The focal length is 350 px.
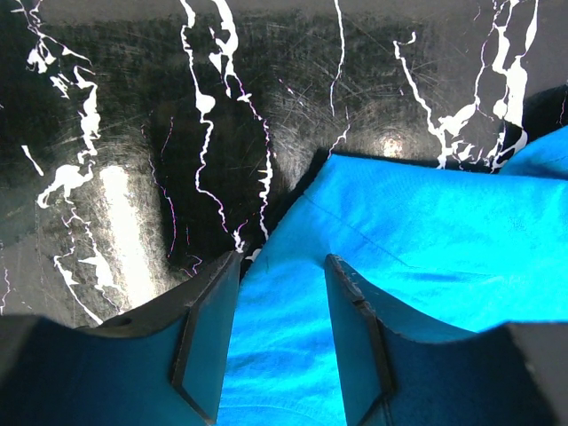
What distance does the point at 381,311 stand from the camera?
8.5cm

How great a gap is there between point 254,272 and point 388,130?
0.09 m

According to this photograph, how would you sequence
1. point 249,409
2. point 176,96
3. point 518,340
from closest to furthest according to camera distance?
point 518,340, point 176,96, point 249,409

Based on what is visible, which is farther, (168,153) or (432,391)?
(168,153)

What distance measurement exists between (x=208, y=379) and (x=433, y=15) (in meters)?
0.16

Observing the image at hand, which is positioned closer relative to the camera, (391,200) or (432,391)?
(432,391)

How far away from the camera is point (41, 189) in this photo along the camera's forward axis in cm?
12.4

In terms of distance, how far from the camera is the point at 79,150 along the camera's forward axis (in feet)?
0.40

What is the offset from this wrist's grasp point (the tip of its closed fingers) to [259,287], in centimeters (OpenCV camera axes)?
(-0.9, 1.2, 0.3)

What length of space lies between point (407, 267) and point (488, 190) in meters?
0.05

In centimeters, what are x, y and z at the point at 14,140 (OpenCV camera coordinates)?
(-9.3, -2.6, 11.7)

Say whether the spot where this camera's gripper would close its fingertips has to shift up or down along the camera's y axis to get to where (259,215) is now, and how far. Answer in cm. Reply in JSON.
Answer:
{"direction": "up", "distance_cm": 2.0}

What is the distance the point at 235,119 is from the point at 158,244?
2.35 inches

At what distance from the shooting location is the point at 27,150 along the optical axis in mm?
119

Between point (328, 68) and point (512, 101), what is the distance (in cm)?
9.3

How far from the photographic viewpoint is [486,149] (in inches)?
6.54

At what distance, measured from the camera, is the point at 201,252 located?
0.15m

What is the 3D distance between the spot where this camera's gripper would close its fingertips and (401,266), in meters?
0.06

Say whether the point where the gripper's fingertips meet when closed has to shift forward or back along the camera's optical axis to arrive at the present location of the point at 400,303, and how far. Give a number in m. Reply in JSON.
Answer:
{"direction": "back", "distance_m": 0.057}

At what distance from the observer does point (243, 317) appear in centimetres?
15.6

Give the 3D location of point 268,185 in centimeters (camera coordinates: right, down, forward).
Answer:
(-0.7, -1.3, 14.5)

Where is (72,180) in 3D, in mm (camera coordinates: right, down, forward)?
(-78, -13, 126)

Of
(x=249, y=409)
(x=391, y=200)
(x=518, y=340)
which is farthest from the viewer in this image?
(x=249, y=409)

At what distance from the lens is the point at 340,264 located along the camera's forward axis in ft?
0.43

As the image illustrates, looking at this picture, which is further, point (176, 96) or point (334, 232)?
point (334, 232)

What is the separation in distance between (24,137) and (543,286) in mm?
242

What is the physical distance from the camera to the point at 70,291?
0.14 metres
